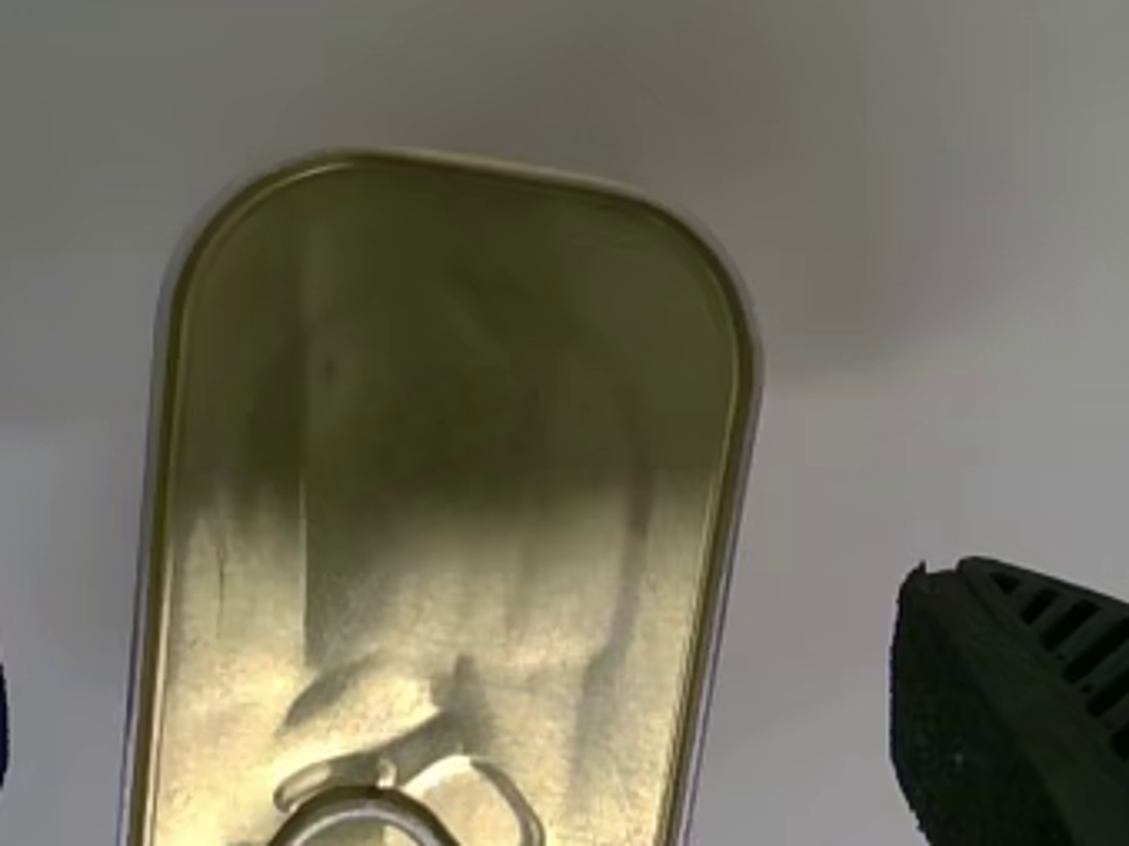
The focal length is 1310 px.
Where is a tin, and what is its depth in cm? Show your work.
Pixel: (444, 421)
Edges: (136, 623), (709, 680)
Apparent size = √((709 − 136)² + (680 − 623)²) = 576 px
Real size ≈ 5.7 cm
Distance = focal length × real size ÷ apparent size = 1310 × 5.7 ÷ 576 = 13.0 cm
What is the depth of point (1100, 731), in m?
0.089
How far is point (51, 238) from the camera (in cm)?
16.4
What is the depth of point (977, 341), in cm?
17.4
